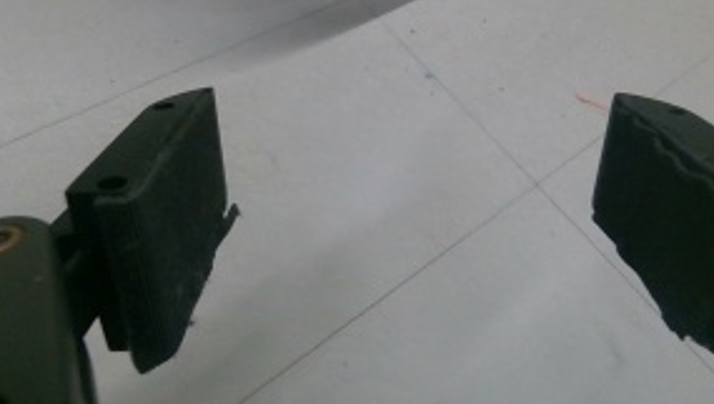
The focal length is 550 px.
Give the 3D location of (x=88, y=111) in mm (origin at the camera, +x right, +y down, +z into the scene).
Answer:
(-78, -26, 159)

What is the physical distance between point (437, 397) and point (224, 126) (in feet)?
0.315

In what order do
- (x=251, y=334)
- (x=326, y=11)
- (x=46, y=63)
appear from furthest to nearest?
(x=326, y=11) > (x=46, y=63) > (x=251, y=334)

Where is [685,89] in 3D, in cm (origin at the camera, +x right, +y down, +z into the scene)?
(12.0, -4.1, 19.2)

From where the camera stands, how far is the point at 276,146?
0.161 meters

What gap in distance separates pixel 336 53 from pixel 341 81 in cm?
1.2

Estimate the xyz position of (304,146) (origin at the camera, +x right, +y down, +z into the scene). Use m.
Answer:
(-0.015, -0.016, 0.162)

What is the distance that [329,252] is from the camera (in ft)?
0.485

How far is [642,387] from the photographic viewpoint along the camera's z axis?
0.139 meters

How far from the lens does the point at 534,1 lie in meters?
0.204

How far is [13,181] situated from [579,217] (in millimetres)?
159

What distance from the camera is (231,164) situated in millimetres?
157

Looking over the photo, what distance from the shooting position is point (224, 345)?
13.3cm

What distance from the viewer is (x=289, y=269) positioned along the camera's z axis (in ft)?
0.473

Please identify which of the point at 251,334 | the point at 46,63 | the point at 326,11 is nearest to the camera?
the point at 251,334

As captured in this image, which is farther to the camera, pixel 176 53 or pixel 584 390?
pixel 176 53

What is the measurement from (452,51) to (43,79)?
12.9 cm

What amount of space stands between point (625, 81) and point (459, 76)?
0.062m

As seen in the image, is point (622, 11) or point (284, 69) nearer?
point (284, 69)

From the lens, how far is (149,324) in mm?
80

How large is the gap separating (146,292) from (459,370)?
0.282 ft

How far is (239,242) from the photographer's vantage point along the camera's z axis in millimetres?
146

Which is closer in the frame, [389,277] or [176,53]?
[389,277]
